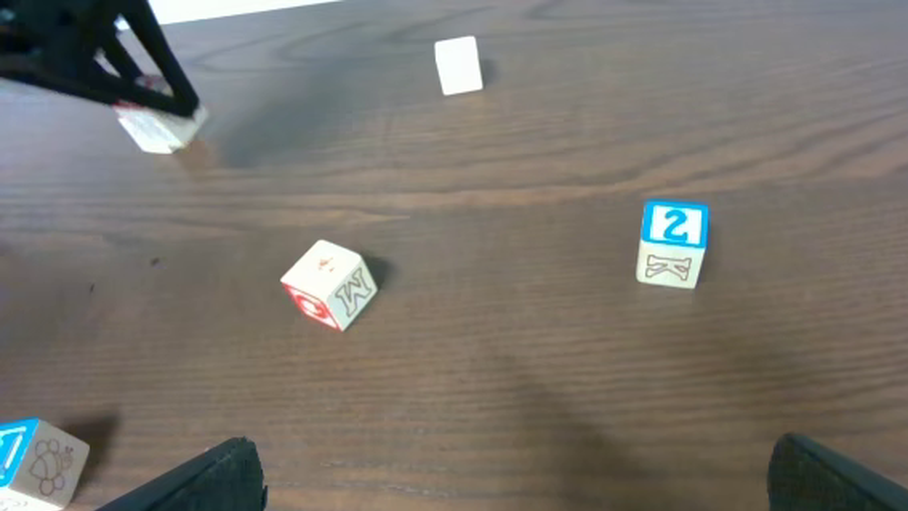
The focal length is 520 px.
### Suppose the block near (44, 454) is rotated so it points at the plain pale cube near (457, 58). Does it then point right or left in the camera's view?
right

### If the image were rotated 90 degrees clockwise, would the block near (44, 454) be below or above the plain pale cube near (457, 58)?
above

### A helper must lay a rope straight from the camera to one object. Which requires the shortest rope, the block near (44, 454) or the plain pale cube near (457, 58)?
the block

